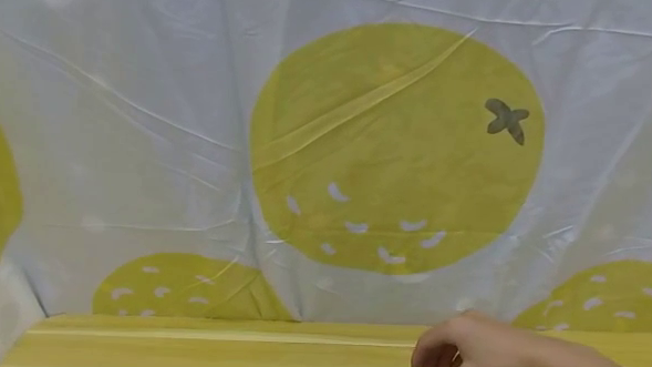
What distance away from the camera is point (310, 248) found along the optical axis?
25.40 inches

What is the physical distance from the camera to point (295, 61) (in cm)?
53.2

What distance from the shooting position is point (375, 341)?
682 millimetres

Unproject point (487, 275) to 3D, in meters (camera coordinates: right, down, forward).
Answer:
(0.211, 0.131, 0.656)

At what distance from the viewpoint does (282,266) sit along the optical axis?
673mm

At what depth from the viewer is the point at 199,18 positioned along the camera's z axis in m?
0.53

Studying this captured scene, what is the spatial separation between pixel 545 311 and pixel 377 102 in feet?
1.27

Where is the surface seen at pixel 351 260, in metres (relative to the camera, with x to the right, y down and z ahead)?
(0.033, 0.107, 0.653)

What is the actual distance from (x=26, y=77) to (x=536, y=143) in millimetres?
527

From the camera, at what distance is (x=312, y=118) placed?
0.56 metres

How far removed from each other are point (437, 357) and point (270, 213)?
26.7cm

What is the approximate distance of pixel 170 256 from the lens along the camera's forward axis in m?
0.68

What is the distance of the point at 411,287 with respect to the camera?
0.67 metres

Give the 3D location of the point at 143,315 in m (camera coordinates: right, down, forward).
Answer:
(-0.259, 0.208, 0.739)

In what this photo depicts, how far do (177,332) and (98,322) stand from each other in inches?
4.58

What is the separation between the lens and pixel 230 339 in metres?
0.69

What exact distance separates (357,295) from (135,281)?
301 mm
